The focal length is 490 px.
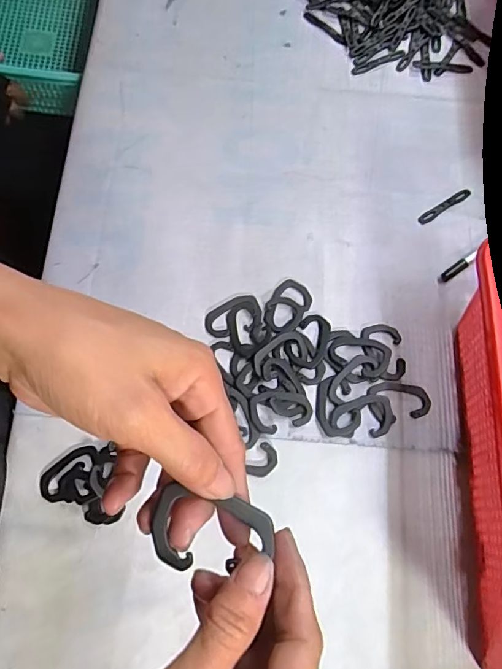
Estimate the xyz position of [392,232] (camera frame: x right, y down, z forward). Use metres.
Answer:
(0.140, -0.101, 0.482)

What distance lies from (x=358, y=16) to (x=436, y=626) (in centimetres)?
64.5

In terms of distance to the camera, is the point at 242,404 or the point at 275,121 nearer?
the point at 242,404

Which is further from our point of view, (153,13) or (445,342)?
(153,13)

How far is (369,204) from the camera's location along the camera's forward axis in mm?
493

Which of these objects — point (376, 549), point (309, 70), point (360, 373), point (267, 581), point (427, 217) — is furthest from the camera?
point (309, 70)

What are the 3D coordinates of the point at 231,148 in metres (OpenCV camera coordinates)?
(-0.021, -0.194, 0.509)

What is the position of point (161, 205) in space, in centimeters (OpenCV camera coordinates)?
(-8.9, -12.9, 48.7)

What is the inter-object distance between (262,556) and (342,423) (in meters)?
0.235

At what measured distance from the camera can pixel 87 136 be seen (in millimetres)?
513

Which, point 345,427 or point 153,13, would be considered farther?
point 153,13

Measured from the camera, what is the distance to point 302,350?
1.425 ft

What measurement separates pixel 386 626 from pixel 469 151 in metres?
0.464

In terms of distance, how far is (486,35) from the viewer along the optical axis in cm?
59.2

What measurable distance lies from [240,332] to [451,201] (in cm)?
26.0

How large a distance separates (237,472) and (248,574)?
0.040 metres

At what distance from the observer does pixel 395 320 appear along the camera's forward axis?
451 mm

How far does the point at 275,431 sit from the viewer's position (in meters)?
0.412

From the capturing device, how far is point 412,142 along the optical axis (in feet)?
1.722

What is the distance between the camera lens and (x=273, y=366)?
1.393 ft

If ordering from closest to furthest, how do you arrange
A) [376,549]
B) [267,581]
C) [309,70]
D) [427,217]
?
1. [267,581]
2. [376,549]
3. [427,217]
4. [309,70]

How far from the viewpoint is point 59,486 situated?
39.1cm

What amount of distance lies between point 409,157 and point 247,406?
318 mm
